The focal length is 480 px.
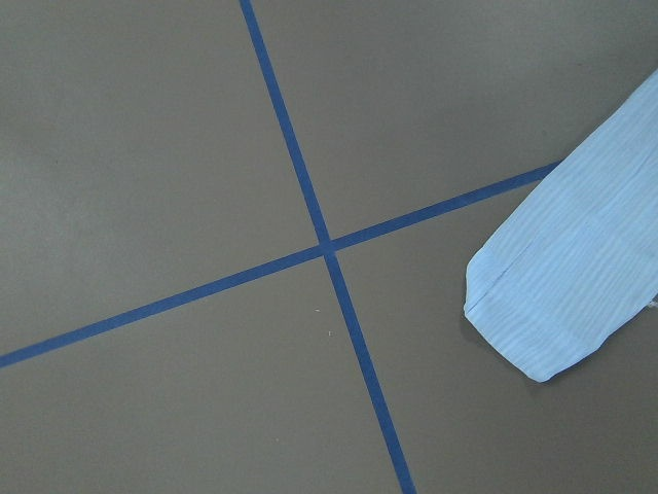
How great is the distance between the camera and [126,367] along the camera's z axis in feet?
1.304

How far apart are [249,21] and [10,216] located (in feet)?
0.934

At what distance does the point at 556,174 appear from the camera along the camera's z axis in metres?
0.396

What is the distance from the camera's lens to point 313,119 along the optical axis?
0.428 meters

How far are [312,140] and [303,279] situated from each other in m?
0.124

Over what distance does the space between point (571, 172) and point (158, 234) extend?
353 millimetres

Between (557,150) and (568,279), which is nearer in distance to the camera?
(568,279)

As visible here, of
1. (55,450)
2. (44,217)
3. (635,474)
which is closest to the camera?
(635,474)

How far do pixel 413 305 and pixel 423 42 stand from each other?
0.237 metres

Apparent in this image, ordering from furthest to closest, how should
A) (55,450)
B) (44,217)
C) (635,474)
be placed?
(44,217), (55,450), (635,474)

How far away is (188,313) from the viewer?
0.402m

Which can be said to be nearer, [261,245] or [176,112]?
[261,245]

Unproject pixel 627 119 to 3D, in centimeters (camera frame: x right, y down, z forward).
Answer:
(25.0, -10.9, 40.0)

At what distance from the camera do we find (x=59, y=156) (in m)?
0.441

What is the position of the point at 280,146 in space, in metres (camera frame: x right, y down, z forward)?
(-0.044, -0.092, 0.425)

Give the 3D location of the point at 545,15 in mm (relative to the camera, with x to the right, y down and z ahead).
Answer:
(194, -210, 427)

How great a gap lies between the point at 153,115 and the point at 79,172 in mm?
85

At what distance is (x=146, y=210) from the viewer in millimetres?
423

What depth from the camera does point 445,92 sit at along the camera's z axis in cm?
42.2

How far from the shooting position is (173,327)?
401 millimetres

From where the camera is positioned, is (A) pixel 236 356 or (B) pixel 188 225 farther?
(B) pixel 188 225

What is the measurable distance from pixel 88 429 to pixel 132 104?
0.946ft

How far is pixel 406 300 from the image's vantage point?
1.280ft
